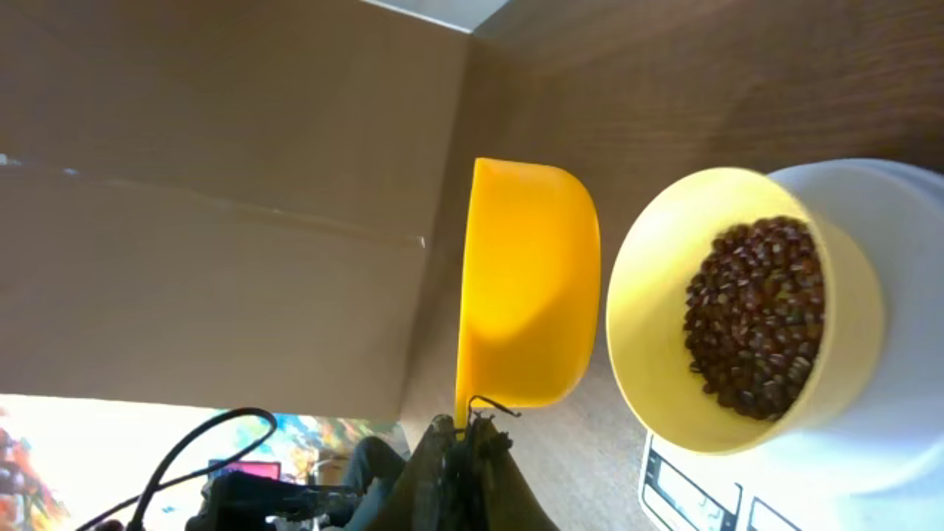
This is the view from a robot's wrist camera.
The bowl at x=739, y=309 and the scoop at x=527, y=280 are 166 millimetres apart.
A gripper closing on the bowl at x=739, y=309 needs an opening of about 115 millimetres.
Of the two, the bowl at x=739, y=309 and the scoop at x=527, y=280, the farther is the bowl.
